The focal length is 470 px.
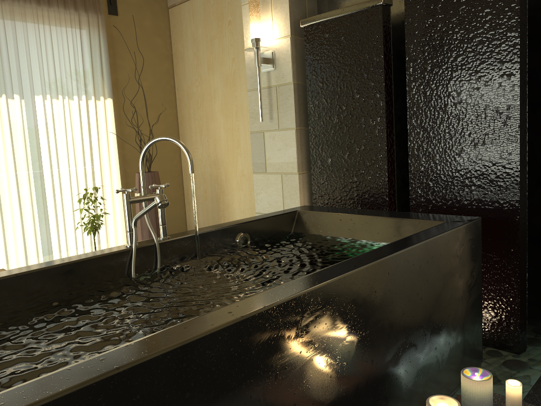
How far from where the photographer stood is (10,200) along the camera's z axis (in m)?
3.63

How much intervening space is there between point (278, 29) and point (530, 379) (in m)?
2.53

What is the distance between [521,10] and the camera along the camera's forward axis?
7.22 feet

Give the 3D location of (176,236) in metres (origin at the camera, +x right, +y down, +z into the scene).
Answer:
(-0.43, 0.19, 2.17)

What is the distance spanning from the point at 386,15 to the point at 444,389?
1991 millimetres

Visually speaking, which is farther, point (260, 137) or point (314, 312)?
point (260, 137)

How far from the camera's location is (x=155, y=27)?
4506mm

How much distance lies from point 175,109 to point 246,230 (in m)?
2.63

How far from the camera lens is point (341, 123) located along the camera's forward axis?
9.75 feet

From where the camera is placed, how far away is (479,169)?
2.41m

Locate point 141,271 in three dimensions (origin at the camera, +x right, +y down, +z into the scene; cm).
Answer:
(-55, 33, 201)

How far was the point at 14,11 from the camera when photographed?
3.59 m

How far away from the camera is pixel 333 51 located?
295cm

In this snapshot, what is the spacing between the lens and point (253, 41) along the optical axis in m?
3.20

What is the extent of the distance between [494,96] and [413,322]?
49.8 inches

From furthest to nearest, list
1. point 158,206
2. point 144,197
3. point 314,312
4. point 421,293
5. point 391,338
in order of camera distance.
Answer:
1. point 144,197
2. point 158,206
3. point 421,293
4. point 391,338
5. point 314,312

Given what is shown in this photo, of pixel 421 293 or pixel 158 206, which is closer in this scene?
pixel 421 293

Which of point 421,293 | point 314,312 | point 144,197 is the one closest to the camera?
point 314,312

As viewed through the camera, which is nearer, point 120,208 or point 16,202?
point 16,202

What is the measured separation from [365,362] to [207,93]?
332 centimetres

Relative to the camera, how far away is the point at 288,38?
3.17 m

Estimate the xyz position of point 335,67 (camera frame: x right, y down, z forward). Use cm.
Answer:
(41, -81, 295)

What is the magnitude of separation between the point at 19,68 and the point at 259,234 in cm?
249
